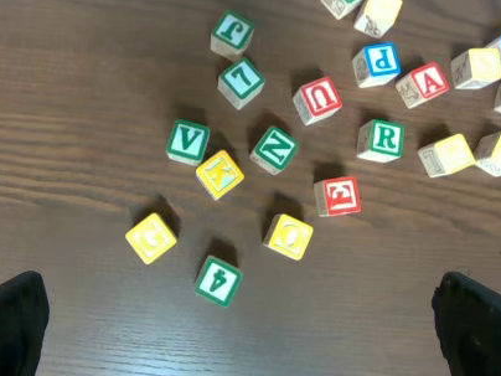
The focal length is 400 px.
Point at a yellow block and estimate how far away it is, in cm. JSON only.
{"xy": [289, 235], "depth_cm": 33.1}
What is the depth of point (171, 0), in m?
0.39
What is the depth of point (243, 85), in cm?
35.0
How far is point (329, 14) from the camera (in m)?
0.40
